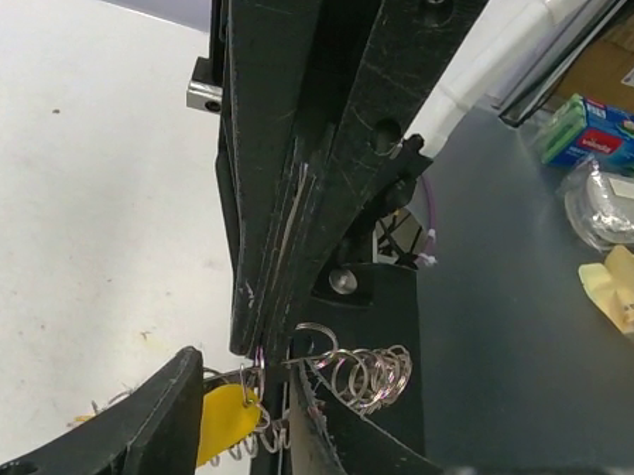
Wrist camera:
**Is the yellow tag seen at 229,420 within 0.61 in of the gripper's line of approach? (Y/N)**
N

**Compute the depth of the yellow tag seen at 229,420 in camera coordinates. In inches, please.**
6.9

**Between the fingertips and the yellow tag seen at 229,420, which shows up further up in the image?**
the fingertips

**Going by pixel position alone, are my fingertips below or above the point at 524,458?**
above

